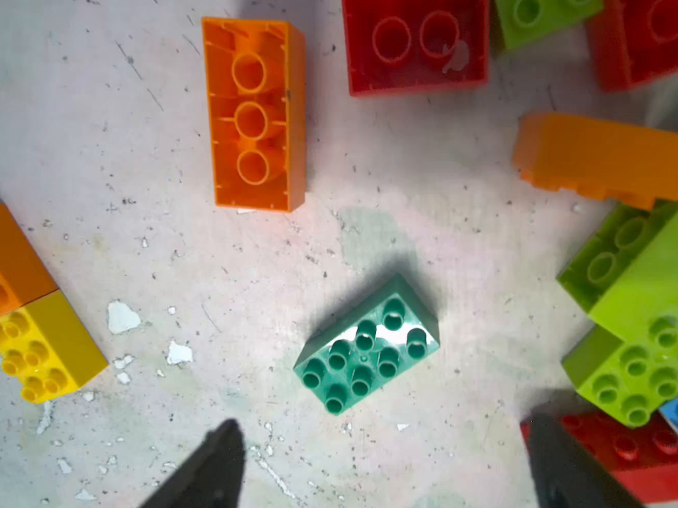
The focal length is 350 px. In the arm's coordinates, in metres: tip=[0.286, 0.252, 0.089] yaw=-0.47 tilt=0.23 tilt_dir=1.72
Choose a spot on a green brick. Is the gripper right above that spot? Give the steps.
Green brick: pixel (384, 336)
Going straight down, the gripper lands at: (396, 320)
Error right in the picture ≈ -0.006 m
Error up in the picture ≈ -0.009 m
Picture right, in the arm's axes = (cos(yaw), sin(yaw)) = (cos(-0.47), sin(-0.47)) = (0.892, -0.453)
Picture up, in the arm's axes = (-sin(yaw), cos(yaw)) = (0.453, 0.892)
Move = error right * picture right + error up * picture up = -0.006 * (0.892, -0.453) + (-0.009) * (0.453, 0.892) = (-0.009, -0.005) m
Goal = tip + move = (0.286, 0.252) + (-0.009, -0.005) = (0.277, 0.247) m
Distance to move = sqrt((-0.009)^2 + (-0.005)^2) = 0.010 m
Lined up (within 0.02 m)? 0.010 < 0.02, so yes
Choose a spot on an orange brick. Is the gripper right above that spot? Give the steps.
Orange brick: pixel (603, 159)
Going straight down, the gripper lands at: (396, 320)
Error right in the picture ≈ 0.068 m
Error up in the picture ≈ 0.065 m
Picture right, in the arm's axes = (cos(yaw), sin(yaw)) = (cos(-0.47), sin(-0.47)) = (0.892, -0.453)
Picture up, in the arm's axes = (-sin(yaw), cos(yaw)) = (0.453, 0.892)
Move = error right * picture right + error up * picture up = 0.068 * (0.892, -0.453) + 0.065 * (0.453, 0.892) = (0.090, 0.027) m
Goal = tip + move = (0.286, 0.252) + (0.090, 0.027) = (0.376, 0.279) m
Distance to move = sqrt(0.090^2 + 0.027^2) = 0.094 m
Lined up (within 0.02 m)? 0.094 >= 0.02, so no
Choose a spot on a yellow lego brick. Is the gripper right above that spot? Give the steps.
Yellow lego brick: pixel (41, 341)
Going straight down, the gripper lands at: (396, 320)
Error right in the picture ≈ -0.187 m
Error up in the picture ≈ -0.028 m
Picture right, in the arm's axes = (cos(yaw), sin(yaw)) = (cos(-0.47), sin(-0.47)) = (0.892, -0.453)
Picture up, in the arm's axes = (-sin(yaw), cos(yaw)) = (0.453, 0.892)
Move = error right * picture right + error up * picture up = -0.187 * (0.892, -0.453) + (-0.028) * (0.453, 0.892) = (-0.179, 0.060) m
Goal = tip + move = (0.286, 0.252) + (-0.179, 0.060) = (0.107, 0.312) m
Distance to move = sqrt((-0.179)^2 + 0.060^2) = 0.189 m
Lined up (within 0.02 m)? 0.189 >= 0.02, so no
